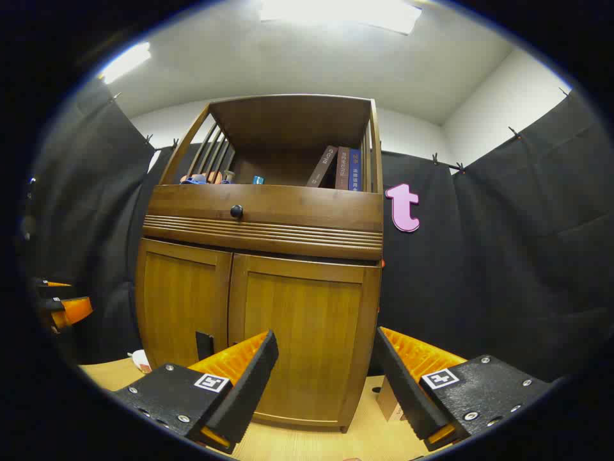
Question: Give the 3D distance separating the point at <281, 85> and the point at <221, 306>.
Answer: roughly 263cm

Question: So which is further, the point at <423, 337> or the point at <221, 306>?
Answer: the point at <423, 337>

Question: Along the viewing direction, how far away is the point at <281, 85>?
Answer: roughly 186cm

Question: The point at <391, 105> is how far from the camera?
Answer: roughly 193cm

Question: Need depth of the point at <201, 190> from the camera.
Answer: roughly 41cm

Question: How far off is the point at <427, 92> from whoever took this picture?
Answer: roughly 152cm

